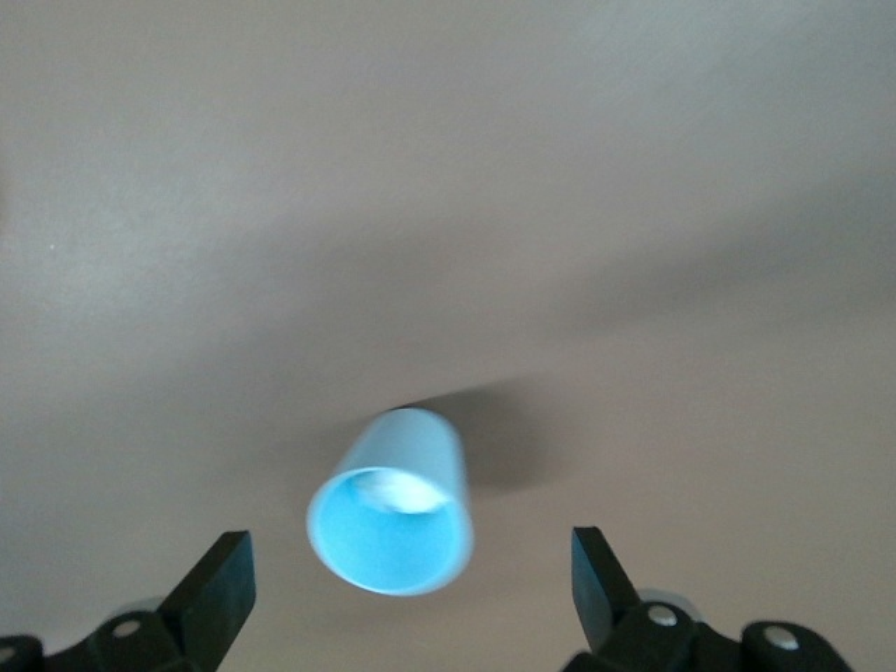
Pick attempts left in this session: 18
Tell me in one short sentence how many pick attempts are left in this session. There are 18 pick attempts left in this session.
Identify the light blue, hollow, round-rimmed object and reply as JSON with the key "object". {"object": "cup"}
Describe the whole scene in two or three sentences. A light blue cup sits on a plain greyish-beige surface, with its open end facing the camera. Two black gripper fingers reach in from the bottom corners, one on each side. The cup casts a soft shadow, and the rest of the surface is empty.
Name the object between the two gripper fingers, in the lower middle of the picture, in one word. Cup
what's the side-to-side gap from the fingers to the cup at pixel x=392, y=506 2.1 cm left
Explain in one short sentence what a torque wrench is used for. A torque wrench is used to tighten a bolt or nut to a set torque.
